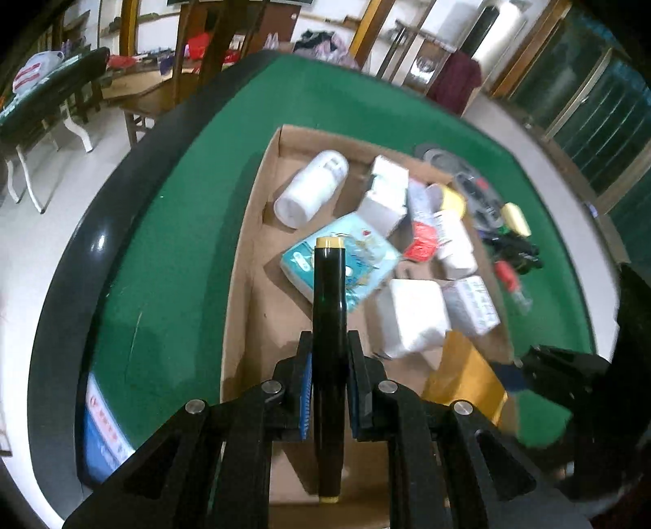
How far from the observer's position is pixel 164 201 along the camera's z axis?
0.167 metres

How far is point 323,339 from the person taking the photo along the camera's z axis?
102 millimetres

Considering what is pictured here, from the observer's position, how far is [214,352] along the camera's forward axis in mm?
135

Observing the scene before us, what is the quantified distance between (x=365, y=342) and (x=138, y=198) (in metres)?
0.213

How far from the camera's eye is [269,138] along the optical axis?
240mm

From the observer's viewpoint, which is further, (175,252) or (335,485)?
(175,252)

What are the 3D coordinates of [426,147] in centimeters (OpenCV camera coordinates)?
(16.6, -21.6, 35.2)

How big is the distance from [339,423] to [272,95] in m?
0.403

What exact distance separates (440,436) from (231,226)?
18.1 cm

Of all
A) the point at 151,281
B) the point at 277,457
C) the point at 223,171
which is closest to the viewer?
the point at 277,457

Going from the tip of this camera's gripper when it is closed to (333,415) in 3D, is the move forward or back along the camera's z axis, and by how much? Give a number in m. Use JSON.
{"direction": "back", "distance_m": 0.032}

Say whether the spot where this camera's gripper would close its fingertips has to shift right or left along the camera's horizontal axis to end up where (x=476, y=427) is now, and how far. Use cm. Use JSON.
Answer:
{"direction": "right", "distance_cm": 4.5}

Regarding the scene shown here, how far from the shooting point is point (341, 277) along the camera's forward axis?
11.1cm

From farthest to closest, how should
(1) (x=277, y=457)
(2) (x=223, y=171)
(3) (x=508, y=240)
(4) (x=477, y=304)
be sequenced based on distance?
(3) (x=508, y=240)
(2) (x=223, y=171)
(4) (x=477, y=304)
(1) (x=277, y=457)

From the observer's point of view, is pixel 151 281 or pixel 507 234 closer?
pixel 151 281

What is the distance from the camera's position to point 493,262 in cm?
25.9

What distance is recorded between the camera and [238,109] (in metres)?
0.256

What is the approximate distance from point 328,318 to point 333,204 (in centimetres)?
13.8

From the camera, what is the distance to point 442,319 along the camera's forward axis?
0.532 feet

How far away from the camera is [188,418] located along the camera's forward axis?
0.201ft

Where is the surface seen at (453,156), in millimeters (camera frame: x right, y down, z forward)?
(233, -223, 377)

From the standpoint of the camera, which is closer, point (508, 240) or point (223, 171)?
point (223, 171)

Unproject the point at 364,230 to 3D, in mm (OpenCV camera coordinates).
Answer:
(28, -35, 183)

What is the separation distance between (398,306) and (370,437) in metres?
0.100

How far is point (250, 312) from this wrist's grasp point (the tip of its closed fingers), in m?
0.054

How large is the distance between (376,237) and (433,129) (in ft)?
1.333

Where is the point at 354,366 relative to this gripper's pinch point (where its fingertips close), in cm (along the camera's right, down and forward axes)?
(1.1, -0.1, -3.9)
